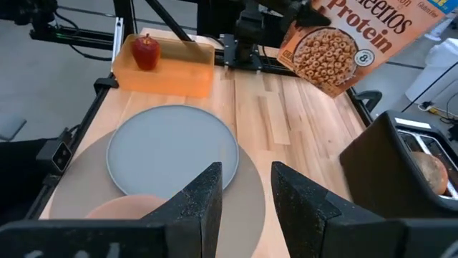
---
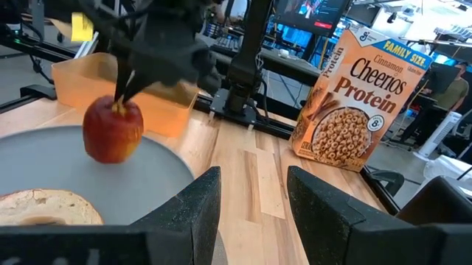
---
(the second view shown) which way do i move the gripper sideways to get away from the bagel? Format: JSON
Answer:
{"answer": "right"}
